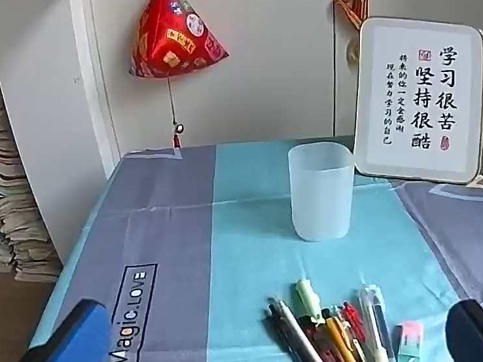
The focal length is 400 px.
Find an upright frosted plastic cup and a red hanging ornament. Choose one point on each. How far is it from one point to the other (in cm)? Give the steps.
Upright frosted plastic cup: at (323, 192), depth ≈ 42.5 cm
Red hanging ornament: at (177, 31), depth ≈ 66.4 cm
Gap in the image plane ≈ 36.9 cm
Depth gap = 66.4 − 42.5 = 23.9 cm
Distance = √(gap in the image plane² + depth gap²) = √(36.9² + 23.9²) = 44.0 cm
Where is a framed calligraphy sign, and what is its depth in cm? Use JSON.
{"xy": [419, 97], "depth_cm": 54.8}
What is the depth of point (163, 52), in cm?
64.5
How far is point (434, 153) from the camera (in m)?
0.552
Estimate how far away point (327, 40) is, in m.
0.804
